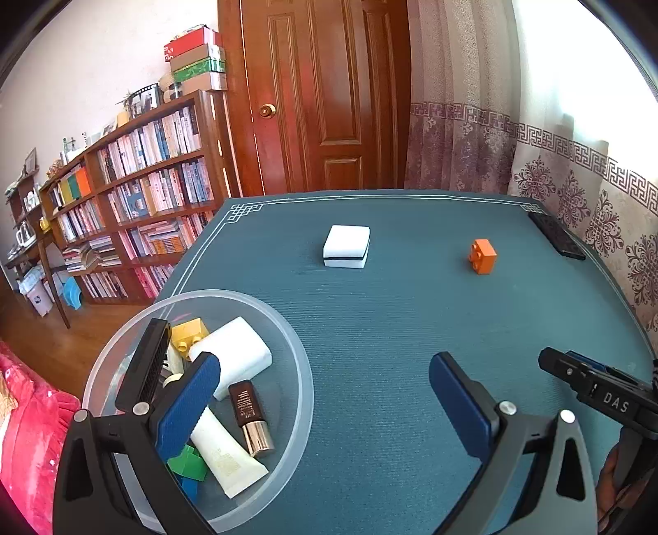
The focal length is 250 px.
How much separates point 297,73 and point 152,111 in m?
0.64

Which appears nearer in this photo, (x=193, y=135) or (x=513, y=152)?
(x=513, y=152)

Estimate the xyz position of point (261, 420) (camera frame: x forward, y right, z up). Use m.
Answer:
(0.152, -0.043, -0.096)

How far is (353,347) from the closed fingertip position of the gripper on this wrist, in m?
0.09

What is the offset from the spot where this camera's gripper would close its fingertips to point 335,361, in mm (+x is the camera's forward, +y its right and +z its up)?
(76, 10, -34)

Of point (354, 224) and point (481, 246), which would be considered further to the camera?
point (354, 224)

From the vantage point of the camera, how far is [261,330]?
20.9 centimetres

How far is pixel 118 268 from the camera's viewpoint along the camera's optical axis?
3.973ft

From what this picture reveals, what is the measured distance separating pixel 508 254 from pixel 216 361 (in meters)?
0.38

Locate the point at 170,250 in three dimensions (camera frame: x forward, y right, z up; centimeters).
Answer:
(119.9, -85.1, 17.0)

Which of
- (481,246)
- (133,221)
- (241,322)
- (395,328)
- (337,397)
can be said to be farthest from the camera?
(133,221)

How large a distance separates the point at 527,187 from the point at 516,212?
137 mm

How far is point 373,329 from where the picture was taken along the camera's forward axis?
9.04 inches

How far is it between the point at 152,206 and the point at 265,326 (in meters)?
1.24

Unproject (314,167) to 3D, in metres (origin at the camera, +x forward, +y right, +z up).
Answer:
(1.070, -0.046, 0.517)

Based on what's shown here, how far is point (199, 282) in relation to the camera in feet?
1.01

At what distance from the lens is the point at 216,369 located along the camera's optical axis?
10.3 centimetres

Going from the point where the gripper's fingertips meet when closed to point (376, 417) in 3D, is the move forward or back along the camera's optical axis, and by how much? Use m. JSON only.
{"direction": "forward", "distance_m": 0.035}

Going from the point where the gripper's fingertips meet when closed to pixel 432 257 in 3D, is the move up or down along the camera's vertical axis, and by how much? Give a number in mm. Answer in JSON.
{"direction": "up", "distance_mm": 66}

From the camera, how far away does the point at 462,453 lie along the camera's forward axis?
0.13 m

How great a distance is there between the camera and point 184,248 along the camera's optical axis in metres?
1.20

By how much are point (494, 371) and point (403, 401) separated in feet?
0.30

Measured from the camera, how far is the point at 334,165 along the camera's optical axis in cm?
106.2

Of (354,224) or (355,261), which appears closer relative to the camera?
(355,261)

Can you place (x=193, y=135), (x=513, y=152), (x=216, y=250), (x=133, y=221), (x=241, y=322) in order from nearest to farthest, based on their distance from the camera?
(x=241, y=322) → (x=216, y=250) → (x=513, y=152) → (x=193, y=135) → (x=133, y=221)

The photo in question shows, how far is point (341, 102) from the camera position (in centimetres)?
88.3

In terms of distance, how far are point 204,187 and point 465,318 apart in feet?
3.73
